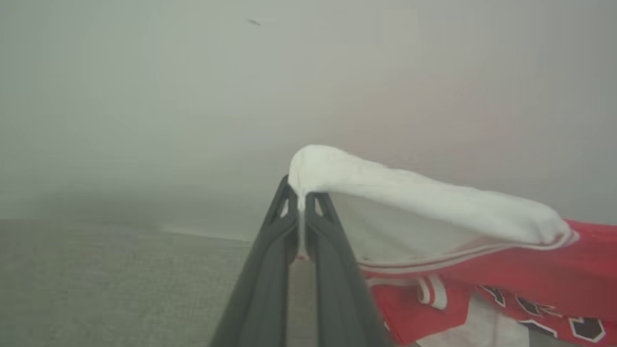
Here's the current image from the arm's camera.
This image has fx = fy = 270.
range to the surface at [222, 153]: 360 mm
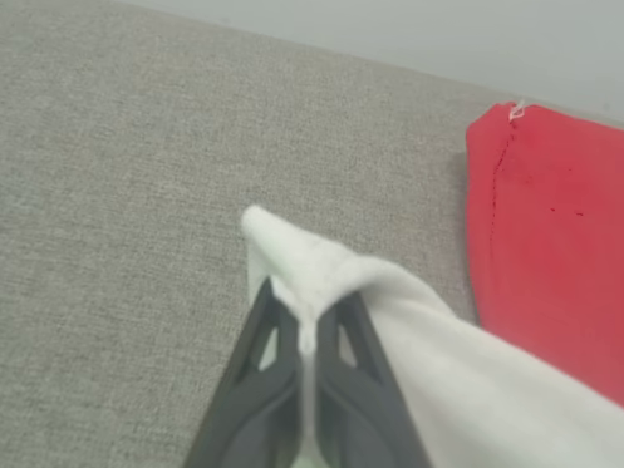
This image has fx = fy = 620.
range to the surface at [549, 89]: 568 mm
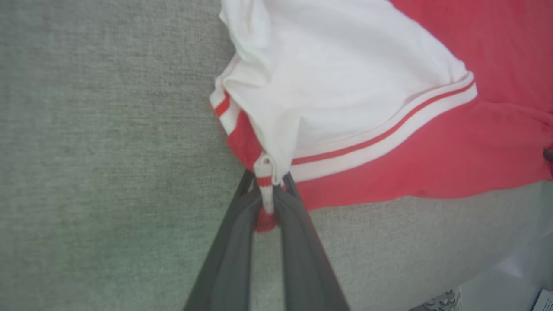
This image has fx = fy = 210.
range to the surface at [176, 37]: 96 mm
